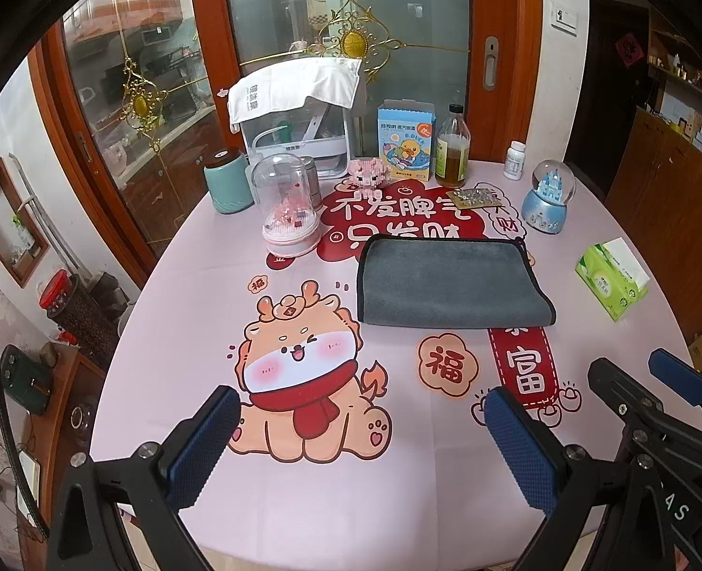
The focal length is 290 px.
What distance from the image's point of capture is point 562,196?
0.454 meters

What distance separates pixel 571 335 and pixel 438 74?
0.691m

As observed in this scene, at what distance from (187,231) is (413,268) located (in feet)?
1.723

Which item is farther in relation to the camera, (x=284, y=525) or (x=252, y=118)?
(x=252, y=118)

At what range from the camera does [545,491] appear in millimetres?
54

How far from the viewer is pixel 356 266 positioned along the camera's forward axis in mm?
480

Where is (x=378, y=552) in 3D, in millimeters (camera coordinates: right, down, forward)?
(27, 279, 208)

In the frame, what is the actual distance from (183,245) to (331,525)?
1.991 feet

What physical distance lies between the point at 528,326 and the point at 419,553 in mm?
332

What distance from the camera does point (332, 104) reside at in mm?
541

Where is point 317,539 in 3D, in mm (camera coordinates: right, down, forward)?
(-39, 270, 223)

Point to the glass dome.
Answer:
[288,206]

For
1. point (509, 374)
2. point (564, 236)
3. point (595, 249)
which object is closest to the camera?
point (509, 374)

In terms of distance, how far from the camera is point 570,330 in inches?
14.17

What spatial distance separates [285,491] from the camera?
0.263 metres

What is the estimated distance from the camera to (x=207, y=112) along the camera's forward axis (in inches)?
28.40

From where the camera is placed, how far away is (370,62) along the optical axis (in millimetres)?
582

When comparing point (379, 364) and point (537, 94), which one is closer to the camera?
point (379, 364)
